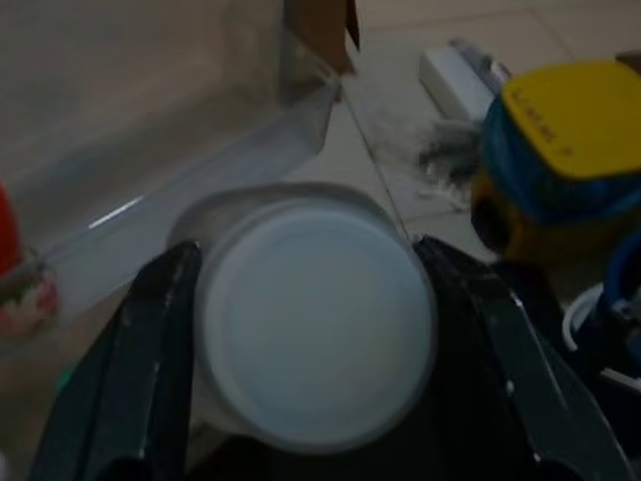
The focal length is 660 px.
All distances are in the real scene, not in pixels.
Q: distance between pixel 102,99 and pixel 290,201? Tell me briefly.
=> Approximately 309 millimeters.
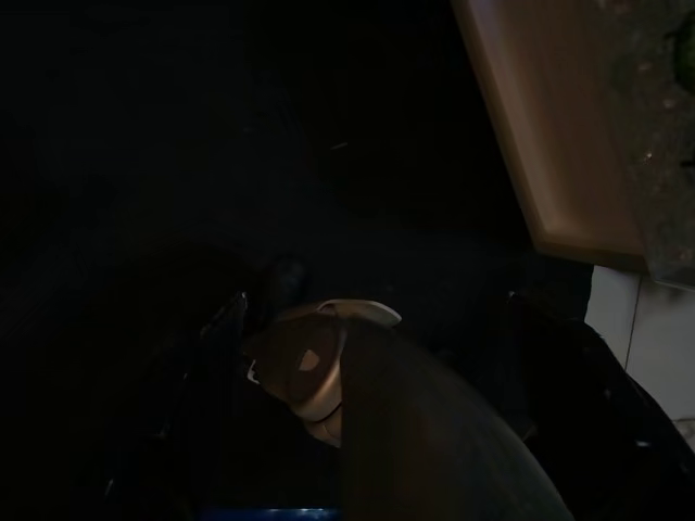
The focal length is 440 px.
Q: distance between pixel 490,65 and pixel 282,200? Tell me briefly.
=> Approximately 323 millimeters.
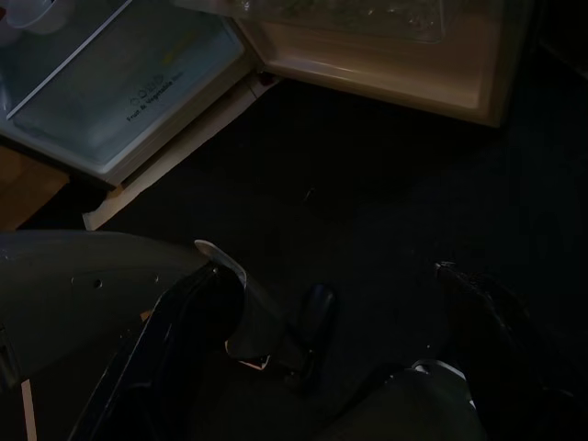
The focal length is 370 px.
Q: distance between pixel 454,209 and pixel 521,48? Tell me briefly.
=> Approximately 233 millimeters.
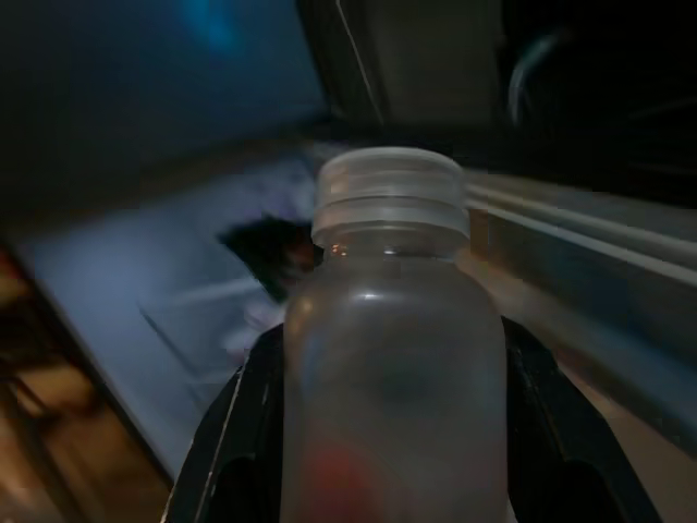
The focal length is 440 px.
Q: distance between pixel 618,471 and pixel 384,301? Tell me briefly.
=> Approximately 41 millimeters.
